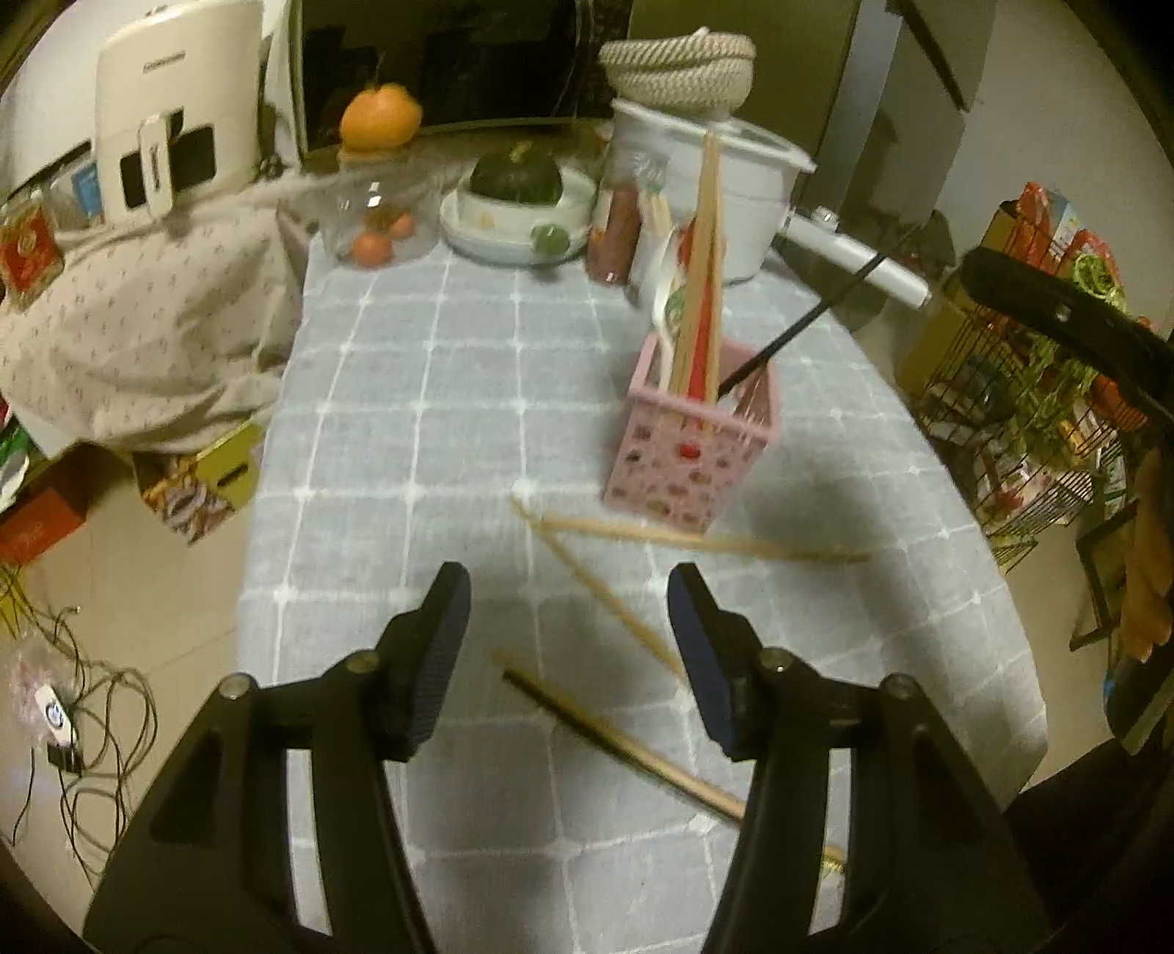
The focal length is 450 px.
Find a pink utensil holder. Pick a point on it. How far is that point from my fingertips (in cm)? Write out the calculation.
Where the fingertips would meet: at (566, 578), depth ≈ 13.1 cm
Pink utensil holder: at (682, 461), depth ≈ 22.6 cm
Forward = object depth − fingertip depth = 22.6 − 13.1 = 9.5 cm
Right of the fingertips ≈ 5.9 cm
Down from the fingertips ≈ -3.4 cm
Straight-line distance = √(forward² + right² + down²) = √(9.5² + 5.9² + (-3.4)²) = 11.7 cm
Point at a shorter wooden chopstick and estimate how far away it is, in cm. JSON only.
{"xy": [613, 531], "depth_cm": 26.2}
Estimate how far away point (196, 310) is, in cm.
36.3
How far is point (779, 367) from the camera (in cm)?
39.1
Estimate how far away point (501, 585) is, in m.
0.23
